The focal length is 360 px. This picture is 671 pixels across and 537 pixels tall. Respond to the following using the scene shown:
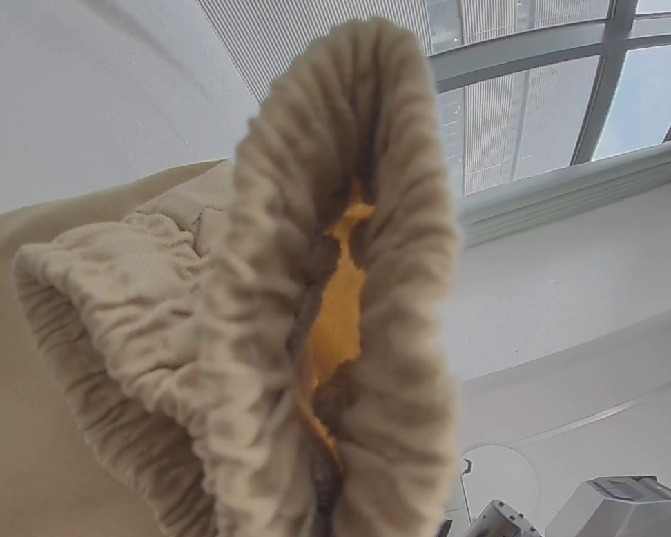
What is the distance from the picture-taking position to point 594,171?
1772mm

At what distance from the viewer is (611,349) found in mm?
2194

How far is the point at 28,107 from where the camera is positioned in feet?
0.688

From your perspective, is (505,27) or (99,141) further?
(505,27)

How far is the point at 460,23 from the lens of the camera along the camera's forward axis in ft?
4.066

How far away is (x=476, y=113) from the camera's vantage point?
1.527 m

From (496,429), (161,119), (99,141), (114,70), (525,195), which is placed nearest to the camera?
(99,141)

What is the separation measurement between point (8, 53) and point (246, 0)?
3.483 ft

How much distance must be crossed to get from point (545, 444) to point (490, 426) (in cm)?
42.6

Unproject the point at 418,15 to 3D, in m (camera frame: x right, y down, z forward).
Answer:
(0.330, -0.940, 1.186)

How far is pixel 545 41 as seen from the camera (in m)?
1.255

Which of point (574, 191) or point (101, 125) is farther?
point (574, 191)

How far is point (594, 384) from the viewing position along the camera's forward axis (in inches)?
88.14

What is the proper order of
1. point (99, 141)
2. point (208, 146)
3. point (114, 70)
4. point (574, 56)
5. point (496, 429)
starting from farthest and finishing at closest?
point (496, 429), point (574, 56), point (208, 146), point (114, 70), point (99, 141)

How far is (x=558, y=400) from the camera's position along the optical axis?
2.268 metres

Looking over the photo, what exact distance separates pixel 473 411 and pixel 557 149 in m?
1.726

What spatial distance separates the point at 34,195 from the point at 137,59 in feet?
1.030

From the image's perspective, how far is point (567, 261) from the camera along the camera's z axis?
1.972 metres

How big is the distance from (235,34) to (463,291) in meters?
1.707

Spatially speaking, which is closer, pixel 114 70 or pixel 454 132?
pixel 114 70

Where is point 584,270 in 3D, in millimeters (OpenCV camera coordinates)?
(1478, -10, 1925)

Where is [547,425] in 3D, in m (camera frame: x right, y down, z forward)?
(1.535, 1.067, 2.224)

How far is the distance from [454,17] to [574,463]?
272.3 cm
